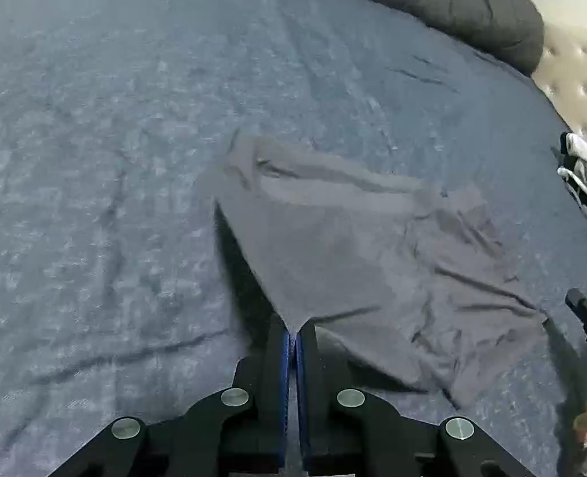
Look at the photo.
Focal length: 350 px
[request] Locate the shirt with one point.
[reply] (369, 254)
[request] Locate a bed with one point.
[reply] (30, 141)
